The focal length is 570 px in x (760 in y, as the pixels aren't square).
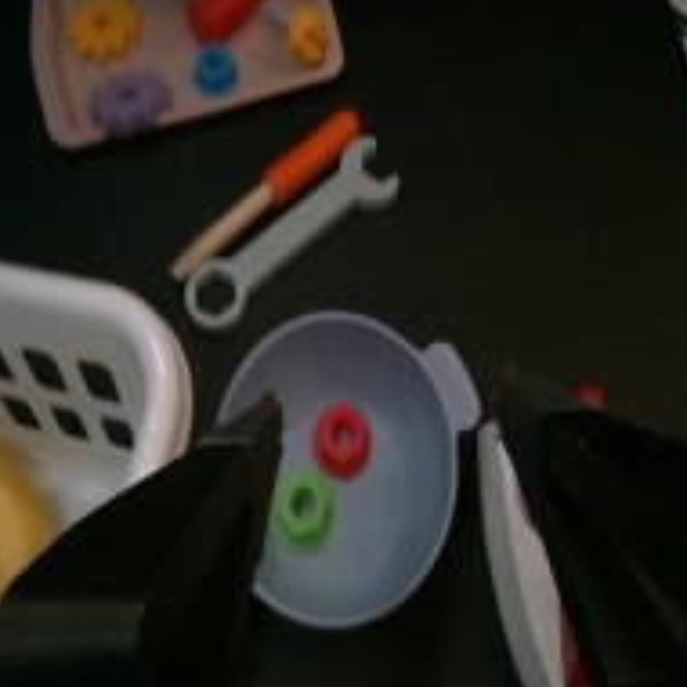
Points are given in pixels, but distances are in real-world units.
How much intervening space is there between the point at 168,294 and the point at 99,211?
2.79 inches

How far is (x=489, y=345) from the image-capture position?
367 millimetres

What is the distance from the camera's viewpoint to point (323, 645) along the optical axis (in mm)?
302

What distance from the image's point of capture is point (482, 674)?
0.982 ft

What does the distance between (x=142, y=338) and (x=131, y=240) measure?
0.173 meters

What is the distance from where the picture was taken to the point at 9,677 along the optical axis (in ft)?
0.237

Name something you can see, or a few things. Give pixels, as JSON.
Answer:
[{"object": "red ring", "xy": [341, 435]}, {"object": "green ring", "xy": [298, 508]}, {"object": "round lilac bowl", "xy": [385, 395]}, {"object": "white slotted plastic basket", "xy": [23, 395]}]

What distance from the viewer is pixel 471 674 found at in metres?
0.299

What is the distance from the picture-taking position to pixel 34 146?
40.5 centimetres

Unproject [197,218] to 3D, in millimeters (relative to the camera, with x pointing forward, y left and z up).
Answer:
(390, 99, 64)

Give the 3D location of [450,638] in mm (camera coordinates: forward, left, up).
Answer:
(305, -57, -119)

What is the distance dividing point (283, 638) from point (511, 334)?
7.80 inches

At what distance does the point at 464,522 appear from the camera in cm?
32.5

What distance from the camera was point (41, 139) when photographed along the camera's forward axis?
1.337 ft

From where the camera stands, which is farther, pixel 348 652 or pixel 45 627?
pixel 348 652

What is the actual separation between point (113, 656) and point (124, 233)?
0.344 m

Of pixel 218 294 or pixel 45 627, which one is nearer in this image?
pixel 45 627
